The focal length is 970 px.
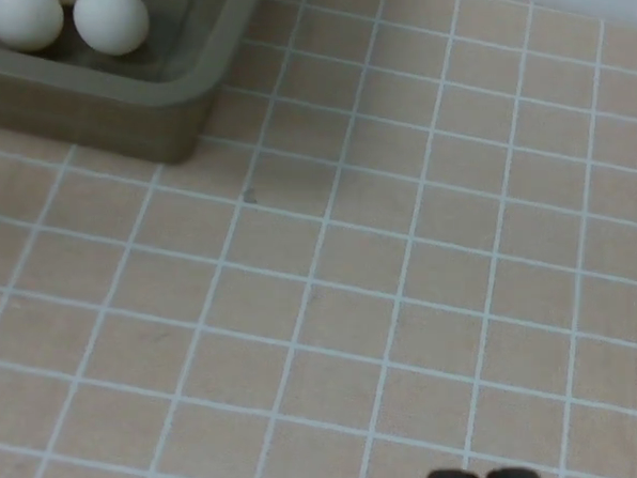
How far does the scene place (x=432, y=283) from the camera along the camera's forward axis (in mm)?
517

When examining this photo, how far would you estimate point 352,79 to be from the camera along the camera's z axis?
1.953ft

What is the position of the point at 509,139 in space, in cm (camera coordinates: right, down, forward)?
(11.3, -6.0, 57.3)

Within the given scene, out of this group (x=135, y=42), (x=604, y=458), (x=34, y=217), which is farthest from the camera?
(x=135, y=42)

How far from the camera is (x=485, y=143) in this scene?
57.1 centimetres

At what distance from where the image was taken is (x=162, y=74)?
593 millimetres

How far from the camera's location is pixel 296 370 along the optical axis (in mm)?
488

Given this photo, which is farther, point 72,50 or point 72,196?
point 72,50

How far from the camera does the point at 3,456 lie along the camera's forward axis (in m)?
0.464

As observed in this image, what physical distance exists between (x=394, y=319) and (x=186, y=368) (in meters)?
0.108

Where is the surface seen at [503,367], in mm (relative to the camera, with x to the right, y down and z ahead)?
(95, 66, 489)

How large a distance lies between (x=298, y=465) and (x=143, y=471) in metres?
0.071

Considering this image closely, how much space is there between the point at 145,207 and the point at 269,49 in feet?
0.440

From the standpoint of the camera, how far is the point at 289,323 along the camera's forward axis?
50.2 cm

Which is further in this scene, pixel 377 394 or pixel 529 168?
pixel 529 168

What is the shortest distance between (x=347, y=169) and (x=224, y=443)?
176mm

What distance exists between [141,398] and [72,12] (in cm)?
25.8

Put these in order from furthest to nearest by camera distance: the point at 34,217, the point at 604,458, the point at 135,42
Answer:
the point at 135,42 → the point at 34,217 → the point at 604,458

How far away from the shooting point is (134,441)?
0.467 m

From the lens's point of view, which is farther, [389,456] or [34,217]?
[34,217]

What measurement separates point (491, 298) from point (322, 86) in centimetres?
17.2

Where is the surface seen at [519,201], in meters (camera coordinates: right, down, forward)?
(0.115, -0.022, 0.548)

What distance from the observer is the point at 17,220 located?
0.535 metres
